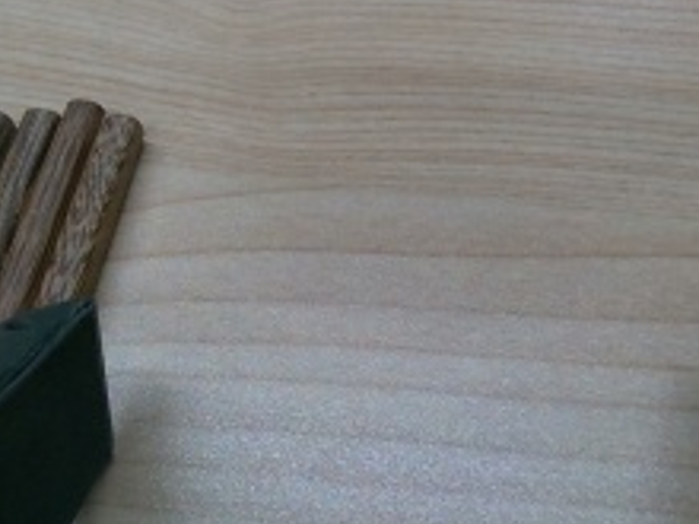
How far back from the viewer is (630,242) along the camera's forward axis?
113 mm

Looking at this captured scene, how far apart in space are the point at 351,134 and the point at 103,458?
0.068 meters

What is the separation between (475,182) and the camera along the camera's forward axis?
4.71 inches

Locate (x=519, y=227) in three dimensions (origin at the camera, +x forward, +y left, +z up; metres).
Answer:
(0.115, -0.028, 0.006)

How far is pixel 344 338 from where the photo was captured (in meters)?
0.106

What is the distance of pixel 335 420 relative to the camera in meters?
0.100

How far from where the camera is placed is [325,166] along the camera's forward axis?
0.122 metres

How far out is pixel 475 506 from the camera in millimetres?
94

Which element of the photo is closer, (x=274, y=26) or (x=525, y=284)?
(x=525, y=284)

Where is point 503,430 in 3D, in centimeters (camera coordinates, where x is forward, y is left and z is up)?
(9.9, -2.2, -2.4)

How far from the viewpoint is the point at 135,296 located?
11.0 centimetres

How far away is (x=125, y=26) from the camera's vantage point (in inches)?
5.48

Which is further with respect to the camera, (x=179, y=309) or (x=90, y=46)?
(x=90, y=46)

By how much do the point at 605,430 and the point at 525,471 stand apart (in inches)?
0.53

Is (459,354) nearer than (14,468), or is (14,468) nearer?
(14,468)

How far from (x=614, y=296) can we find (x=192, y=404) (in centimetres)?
6.7

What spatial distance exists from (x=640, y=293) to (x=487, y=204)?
0.028 metres

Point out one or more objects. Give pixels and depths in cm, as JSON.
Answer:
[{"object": "chopsticks", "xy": [1, 242], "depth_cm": 10.7}]
